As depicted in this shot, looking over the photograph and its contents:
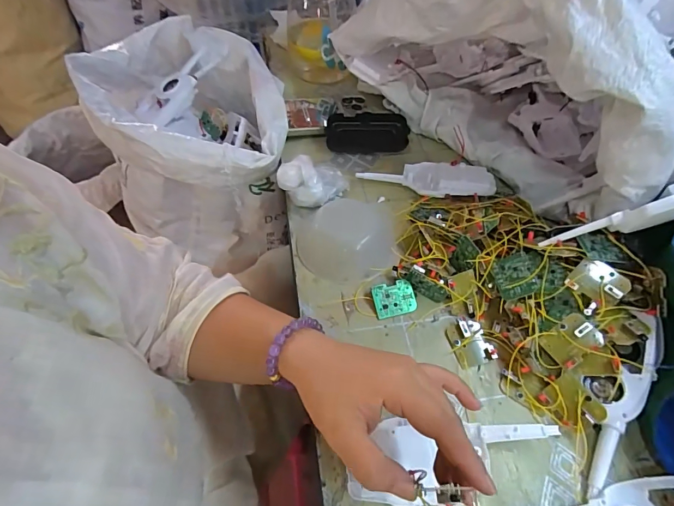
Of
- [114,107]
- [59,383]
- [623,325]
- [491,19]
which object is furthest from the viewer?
[114,107]

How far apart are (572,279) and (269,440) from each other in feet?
1.172

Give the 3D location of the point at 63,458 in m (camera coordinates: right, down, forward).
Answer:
(-0.143, 0.108, 0.199)

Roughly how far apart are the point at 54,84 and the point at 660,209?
1635 millimetres

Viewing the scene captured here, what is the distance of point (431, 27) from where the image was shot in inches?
15.59

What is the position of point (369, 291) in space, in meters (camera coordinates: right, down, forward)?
(0.033, 0.040, 0.392)

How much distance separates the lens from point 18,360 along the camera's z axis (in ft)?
0.627

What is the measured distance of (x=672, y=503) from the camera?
294 mm

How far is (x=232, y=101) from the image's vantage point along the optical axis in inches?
25.07

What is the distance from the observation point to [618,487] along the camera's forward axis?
291 millimetres

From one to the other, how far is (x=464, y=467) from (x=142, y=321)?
258mm

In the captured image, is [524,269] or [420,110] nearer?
[524,269]

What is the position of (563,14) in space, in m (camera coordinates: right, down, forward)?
(0.172, -0.181, 0.289)

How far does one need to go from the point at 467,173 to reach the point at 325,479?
0.366m

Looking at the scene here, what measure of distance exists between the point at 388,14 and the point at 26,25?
1.311 m

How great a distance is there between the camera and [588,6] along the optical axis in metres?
0.282

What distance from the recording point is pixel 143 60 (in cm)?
58.3

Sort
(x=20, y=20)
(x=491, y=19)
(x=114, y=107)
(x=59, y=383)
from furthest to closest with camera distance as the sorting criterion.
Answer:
(x=20, y=20) > (x=114, y=107) > (x=491, y=19) > (x=59, y=383)

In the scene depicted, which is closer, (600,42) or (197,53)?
(600,42)

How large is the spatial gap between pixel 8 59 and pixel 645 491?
5.711 ft

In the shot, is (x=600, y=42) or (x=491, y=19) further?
(x=491, y=19)

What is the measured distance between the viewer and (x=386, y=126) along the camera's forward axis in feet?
1.752

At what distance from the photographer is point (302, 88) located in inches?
25.02
